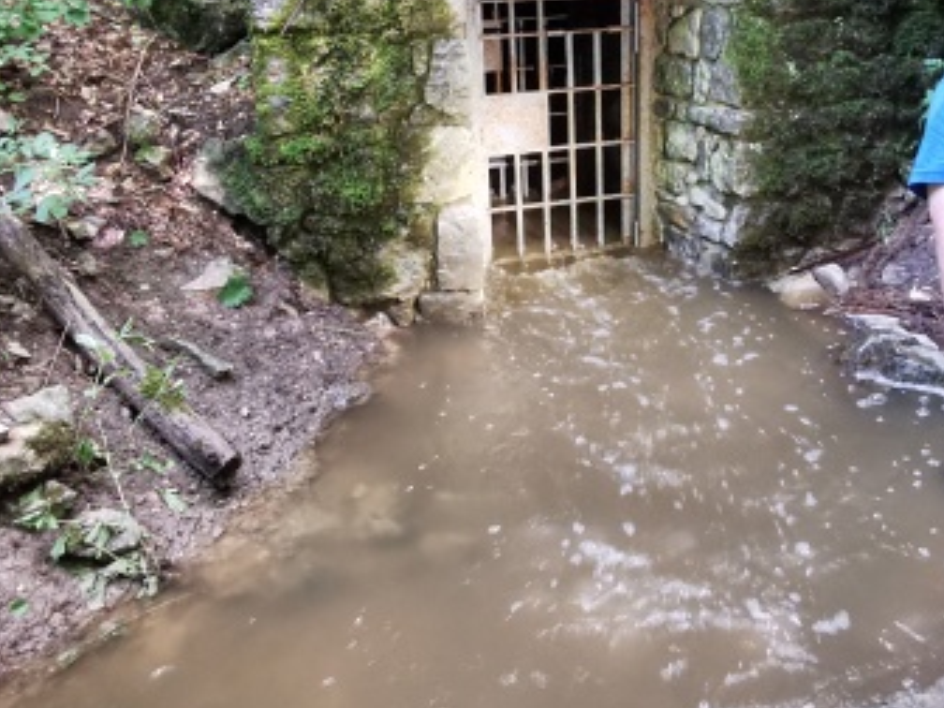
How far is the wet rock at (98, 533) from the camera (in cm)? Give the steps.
Opposite edges: (58, 531), (143, 541)
Physical span ≈ 26.7 cm
Apparent span = √((143 − 58)² + (541 − 531)²) = 86 px
Focal length ≈ 1030 px
Depth = focal length × physical span ÷ apparent span = 1030 × 26.7 ÷ 86 = 319.8 cm
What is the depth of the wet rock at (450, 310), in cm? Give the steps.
Opposite edges: (416, 307), (486, 308)
Physical span ≈ 34.2 cm
Apparent span = √((486 − 416)² + (308 − 307)²) = 70 px
Depth = focal length × physical span ÷ apparent span = 1030 × 34.2 ÷ 70 = 503.2 cm
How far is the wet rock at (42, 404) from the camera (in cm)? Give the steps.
Opposite edges: (2, 406), (73, 406)
Physical span ≈ 23.9 cm
Apparent span = 73 − 2 = 71 px
Depth = focal length × physical span ÷ apparent span = 1030 × 23.9 ÷ 71 = 346.7 cm
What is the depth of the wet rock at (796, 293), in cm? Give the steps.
Opposite edges: (770, 291), (827, 291)
Physical span ≈ 28.5 cm
Apparent span = 827 − 770 = 57 px
Depth = focal length × physical span ÷ apparent span = 1030 × 28.5 ÷ 57 = 515.0 cm
